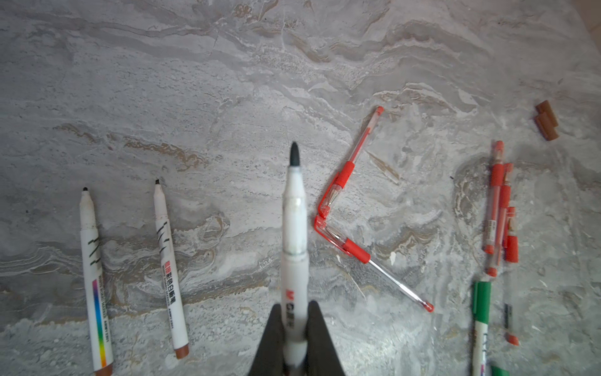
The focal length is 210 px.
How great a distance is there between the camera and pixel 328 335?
0.241 feet

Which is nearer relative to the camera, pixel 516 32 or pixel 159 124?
pixel 159 124

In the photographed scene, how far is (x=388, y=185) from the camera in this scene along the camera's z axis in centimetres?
24.2

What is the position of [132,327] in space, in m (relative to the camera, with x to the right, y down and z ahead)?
(-0.125, 0.096, 0.162)

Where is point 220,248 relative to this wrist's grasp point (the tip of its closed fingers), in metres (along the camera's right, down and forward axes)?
(-0.065, -0.005, 0.093)

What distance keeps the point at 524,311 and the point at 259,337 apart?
1.024 feet

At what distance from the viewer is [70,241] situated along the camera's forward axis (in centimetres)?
16.4

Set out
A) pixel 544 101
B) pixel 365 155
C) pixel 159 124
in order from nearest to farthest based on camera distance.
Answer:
pixel 159 124 → pixel 365 155 → pixel 544 101

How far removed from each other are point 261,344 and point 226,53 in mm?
255

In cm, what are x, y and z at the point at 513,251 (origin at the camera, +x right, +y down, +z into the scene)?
(26.4, 6.5, 25.4)

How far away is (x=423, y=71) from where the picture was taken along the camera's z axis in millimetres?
294

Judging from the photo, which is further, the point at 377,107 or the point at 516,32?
the point at 516,32

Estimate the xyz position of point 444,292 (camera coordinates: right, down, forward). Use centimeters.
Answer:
(16.4, 10.1, 23.0)

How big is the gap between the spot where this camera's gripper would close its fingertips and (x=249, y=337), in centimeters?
11.1

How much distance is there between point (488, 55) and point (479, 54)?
0.064 ft

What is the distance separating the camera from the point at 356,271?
8.35 inches

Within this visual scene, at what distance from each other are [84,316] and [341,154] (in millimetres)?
258

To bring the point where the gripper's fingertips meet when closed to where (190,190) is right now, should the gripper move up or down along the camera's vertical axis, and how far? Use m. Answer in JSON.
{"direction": "up", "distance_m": 0.054}

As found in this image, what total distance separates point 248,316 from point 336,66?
274 mm

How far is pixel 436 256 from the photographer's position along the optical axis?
23.7cm

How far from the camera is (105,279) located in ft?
0.54

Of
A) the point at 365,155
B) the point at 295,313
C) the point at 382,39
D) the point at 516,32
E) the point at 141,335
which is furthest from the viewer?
the point at 516,32

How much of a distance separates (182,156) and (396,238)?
0.23 meters

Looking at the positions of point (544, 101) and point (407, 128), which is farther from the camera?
point (544, 101)

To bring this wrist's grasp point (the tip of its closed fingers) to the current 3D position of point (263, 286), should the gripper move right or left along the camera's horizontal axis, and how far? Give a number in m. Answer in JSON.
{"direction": "left", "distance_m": 0.027}

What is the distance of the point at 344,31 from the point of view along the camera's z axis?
0.905 feet

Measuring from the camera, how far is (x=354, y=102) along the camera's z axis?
0.837 feet
